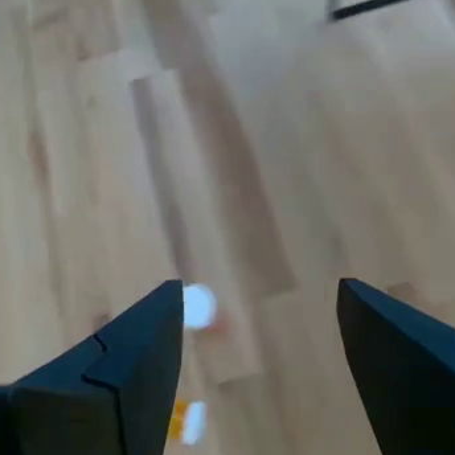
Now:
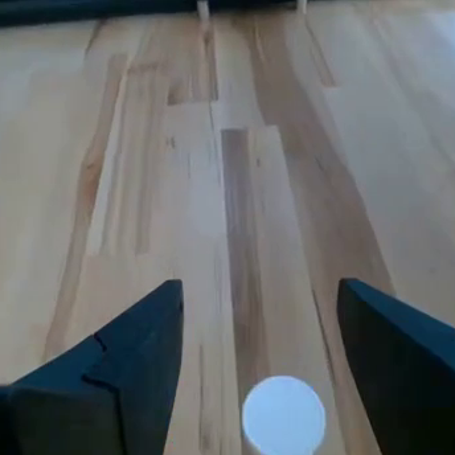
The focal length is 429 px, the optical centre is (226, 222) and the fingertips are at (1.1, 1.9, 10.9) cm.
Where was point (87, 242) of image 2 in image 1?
[54, 206]
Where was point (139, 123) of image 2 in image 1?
[59, 85]
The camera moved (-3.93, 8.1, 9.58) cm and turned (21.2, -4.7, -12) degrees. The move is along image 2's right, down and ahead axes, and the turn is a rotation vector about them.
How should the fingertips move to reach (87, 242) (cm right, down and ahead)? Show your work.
In image 1: (54, 206)
Lens distortion: small
Without the rotation = (54, 206) rotated by (-21.2, 4.7, 12) degrees = (78, 334)
Shift in y = 334 - 242 = 92 px
Pixels from centre = 334 - 222 = 112 px
Depth = (focal length · move down - pixels from centre · move ahead) / shift = (429 · 8.1 - 112 · 9.58) / 92 = (3474.9 - 1072.96) / 92 = 2401.94 / 92 = 26.1 cm
Right of the camera = (x - centre x) · depth / focal length = (87 - 226) · 26.1 / 429 = -8.5 cm
Down from the camera = (y - centre y) · depth / focal length = (242 - 222) · 26.1 / 429 = 1.2 cm
From the fingertips = (right, down, depth) - fingertips = (-8.5, 1.2, 26.1) - (1.1, 1.9, 10.9) = (-9.6, -0.7, 15.2) cm
If I closed now, would that point be between the fingertips? no
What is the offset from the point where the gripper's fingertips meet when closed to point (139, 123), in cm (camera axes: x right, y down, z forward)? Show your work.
In image 1: (59, 85)
Lens distortion: small
Without the rotation = (59, 85) rotated by (-21.2, 4.7, 12) degrees = (120, 223)
Shift in y = 223 - 123 = 100 px
Pixels from centre = 223 - 222 = 1 px
Depth = (focal length · move down - pixels from centre · move ahead) / shift = (429 · 8.1 - 1 · 9.58) / 100 = (3474.9 - 9.58) / 100 = 3465.32 / 100 = 34.7 cm
Right of the camera = (x - centre x) · depth / focal length = (139 - 226) · 34.7 / 429 = -7.0 cm
Down from the camera = (y - centre y) · depth / focal length = (123 - 222) · 34.7 / 429 = -8.0 cm
From the fingertips = (right, down, depth) - fingertips = (-7.0, -8.0, 34.7) - (1.1, 1.9, 10.9) = (-8.1, -9.9, 23.8) cm
If I closed now, would that point be between the fingertips? no
